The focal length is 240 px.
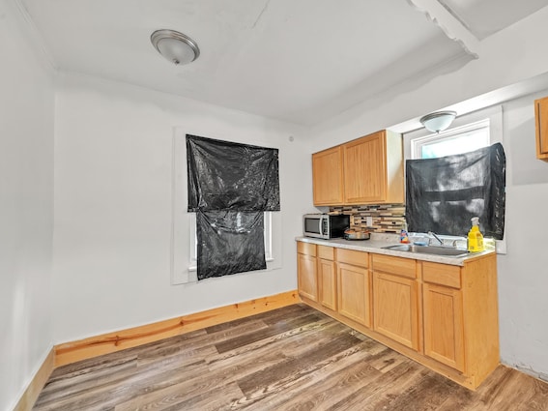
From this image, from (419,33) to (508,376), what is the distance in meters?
2.58

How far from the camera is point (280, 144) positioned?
10.7ft

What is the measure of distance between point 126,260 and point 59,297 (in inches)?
20.9

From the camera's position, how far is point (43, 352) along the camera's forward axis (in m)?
1.90

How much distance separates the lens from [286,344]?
2.24 m

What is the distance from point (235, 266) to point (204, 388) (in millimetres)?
1229

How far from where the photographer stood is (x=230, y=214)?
9.21 ft

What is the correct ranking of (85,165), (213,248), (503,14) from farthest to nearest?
(213,248), (85,165), (503,14)

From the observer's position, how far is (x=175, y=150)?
2567 millimetres

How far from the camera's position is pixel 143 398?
1666mm

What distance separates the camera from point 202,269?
262 cm

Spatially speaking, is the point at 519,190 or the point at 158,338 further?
the point at 158,338

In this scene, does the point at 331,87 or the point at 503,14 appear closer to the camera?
the point at 503,14

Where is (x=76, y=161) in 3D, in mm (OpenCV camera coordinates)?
(-1715, -380, 2185)

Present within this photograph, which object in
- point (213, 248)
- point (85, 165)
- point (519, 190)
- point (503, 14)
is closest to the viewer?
point (503, 14)

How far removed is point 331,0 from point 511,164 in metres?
1.82

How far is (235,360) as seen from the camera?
2043 mm

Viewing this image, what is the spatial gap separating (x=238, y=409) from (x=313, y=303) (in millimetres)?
1708

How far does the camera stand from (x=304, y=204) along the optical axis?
344 centimetres

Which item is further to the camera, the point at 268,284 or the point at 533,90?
the point at 268,284

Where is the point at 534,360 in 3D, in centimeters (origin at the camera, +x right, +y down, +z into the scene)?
(193, 114, 166)

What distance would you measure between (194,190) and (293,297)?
1.91m

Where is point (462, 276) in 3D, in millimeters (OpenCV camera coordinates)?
(1308, 489, 1585)
